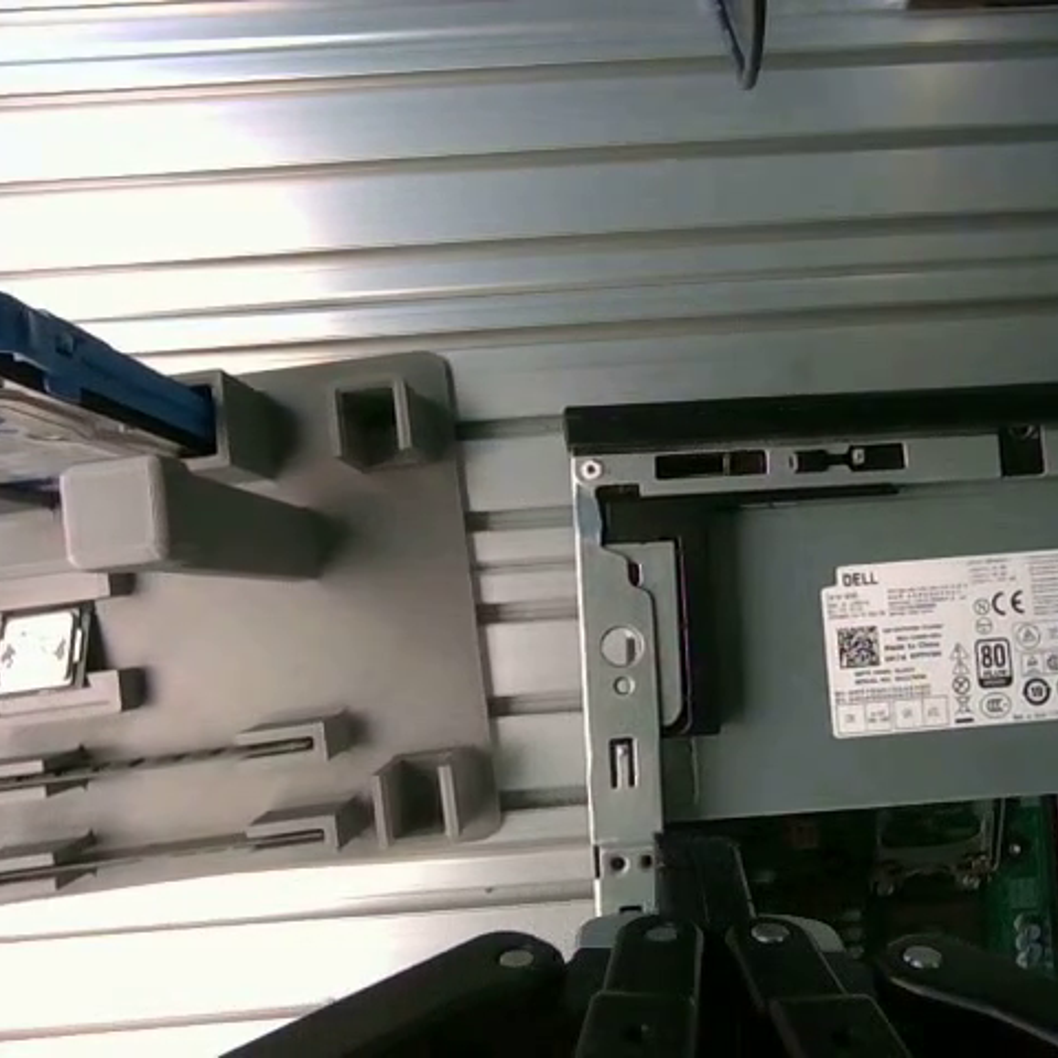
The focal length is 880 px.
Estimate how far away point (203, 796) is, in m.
0.358
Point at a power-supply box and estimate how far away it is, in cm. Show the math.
Location: (929, 642)
Edges: (910, 489), (934, 801)
Span in the image = sqrt((934 - 910)**2 + (801 - 489)**2) = 313 px
Actual span ~ 7.8 cm
Depth = focal length * actual span / span in the image = 880 * 7.8 / 313 = 21.9 cm
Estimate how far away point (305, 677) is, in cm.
36.1
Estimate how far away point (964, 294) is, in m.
0.382
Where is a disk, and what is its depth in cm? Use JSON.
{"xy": [14, 406], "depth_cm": 24.7}
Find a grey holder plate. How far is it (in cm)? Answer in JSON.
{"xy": [225, 642], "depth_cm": 36.1}
